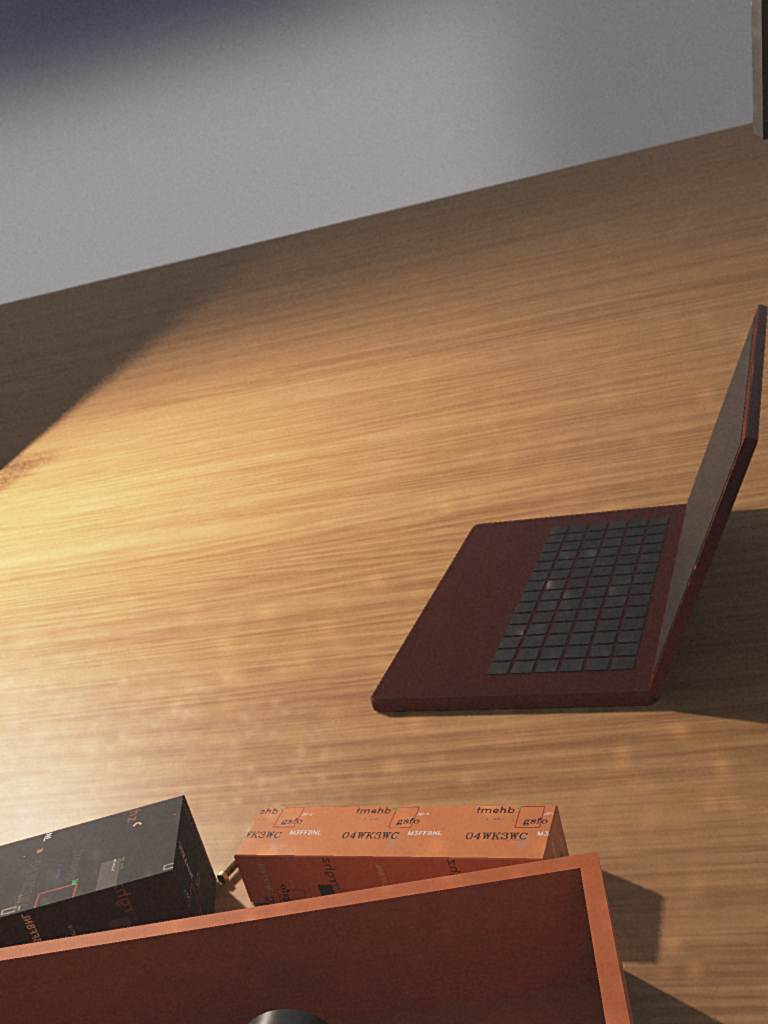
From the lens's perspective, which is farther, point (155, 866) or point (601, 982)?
point (155, 866)

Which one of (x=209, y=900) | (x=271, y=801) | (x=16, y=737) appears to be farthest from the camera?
(x=16, y=737)

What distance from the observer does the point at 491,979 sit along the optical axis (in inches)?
20.88

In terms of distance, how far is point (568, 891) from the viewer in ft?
1.664

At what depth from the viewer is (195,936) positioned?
531 millimetres

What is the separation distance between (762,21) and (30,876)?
0.569 m

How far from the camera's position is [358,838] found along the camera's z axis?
2.050 ft

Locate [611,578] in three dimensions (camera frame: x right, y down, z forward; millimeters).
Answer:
(194, 57, 905)

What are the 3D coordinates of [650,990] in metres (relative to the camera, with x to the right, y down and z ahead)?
(0.130, 0.234, 0.519)

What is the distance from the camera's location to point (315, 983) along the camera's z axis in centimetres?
53.8

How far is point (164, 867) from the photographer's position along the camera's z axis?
59.4 centimetres

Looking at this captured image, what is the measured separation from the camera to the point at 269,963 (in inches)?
21.07

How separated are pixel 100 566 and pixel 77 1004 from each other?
792 mm

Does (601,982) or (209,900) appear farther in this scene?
(209,900)

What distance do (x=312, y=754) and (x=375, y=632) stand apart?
0.592 ft

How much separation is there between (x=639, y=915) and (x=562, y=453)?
0.752 metres

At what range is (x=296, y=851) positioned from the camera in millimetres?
628
